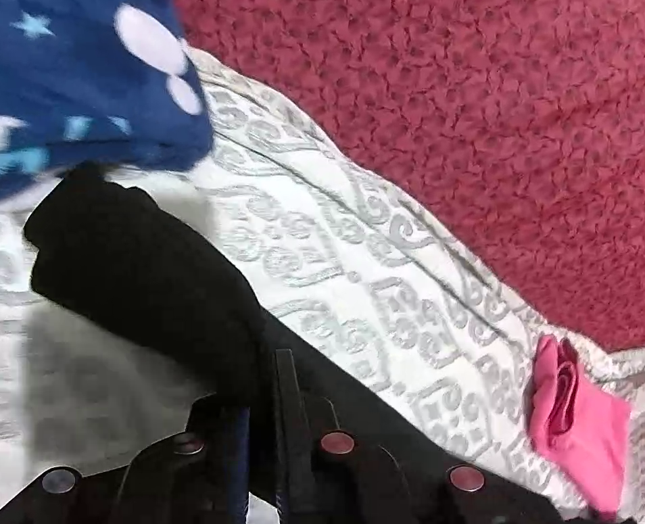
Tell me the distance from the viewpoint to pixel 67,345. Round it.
About 17 cm
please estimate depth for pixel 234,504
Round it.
About 7 cm
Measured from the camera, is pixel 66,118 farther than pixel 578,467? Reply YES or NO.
NO
